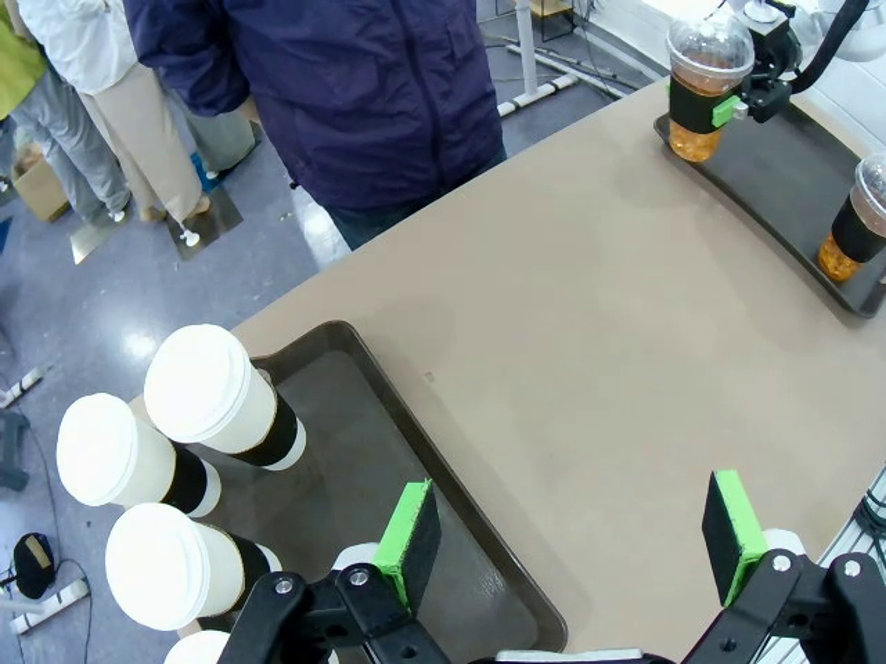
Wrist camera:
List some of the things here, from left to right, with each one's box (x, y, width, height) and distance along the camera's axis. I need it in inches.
1. cardboard box: [12, 158, 57, 65], 70.6 in
2. white paper coffee cup: [57, 393, 165, 124], 12.2 in
3. white paper coffee cup: [105, 504, 176, 127], 10.7 in
4. white paper coffee cup: [144, 325, 162, 145], 12.9 in
5. dark brown tray: [201, 321, 365, 342], 18.6 in
6. dark brown tray: [691, 105, 195, 213], 22.4 in

